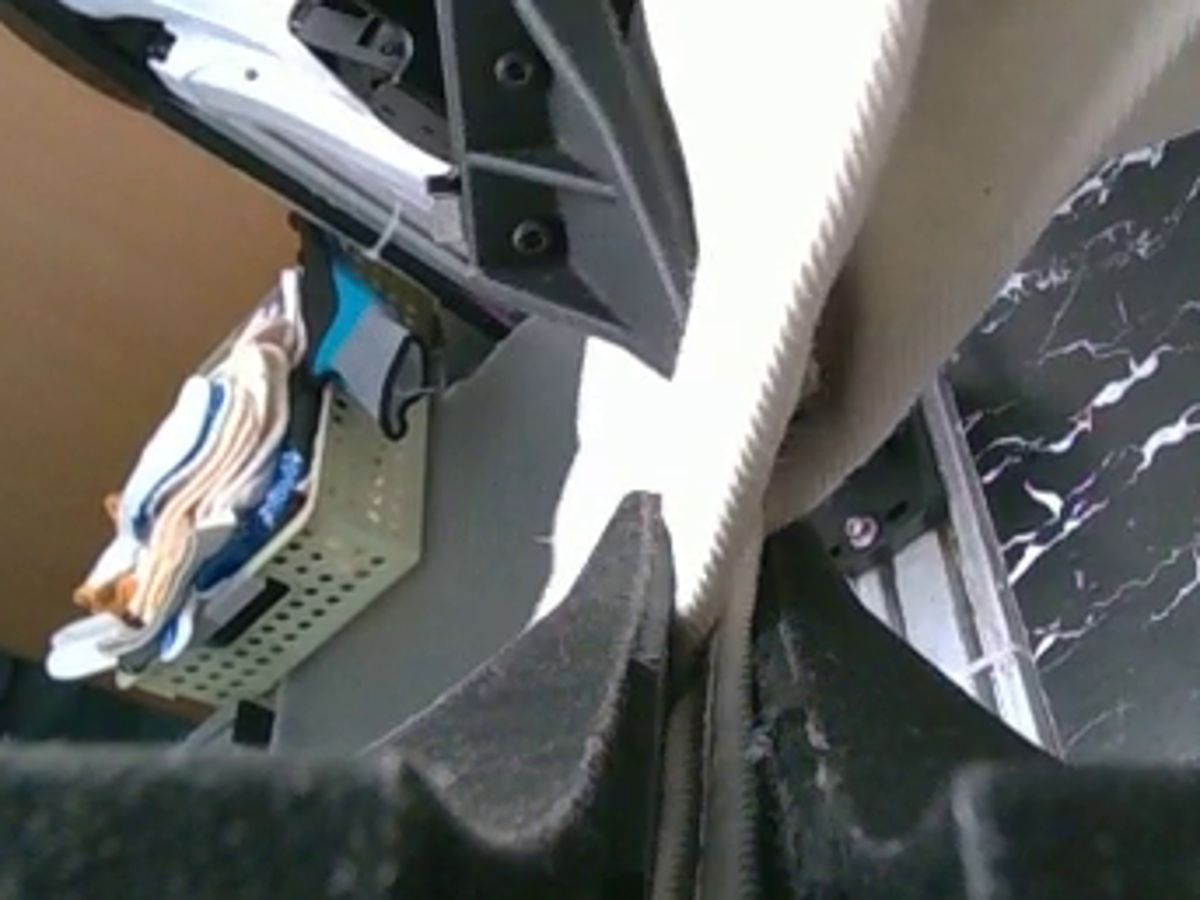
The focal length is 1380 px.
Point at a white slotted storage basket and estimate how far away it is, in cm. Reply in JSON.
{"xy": [348, 548], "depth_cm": 80.2}
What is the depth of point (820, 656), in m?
0.094
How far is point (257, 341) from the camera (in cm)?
83.7
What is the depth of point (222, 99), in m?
0.575
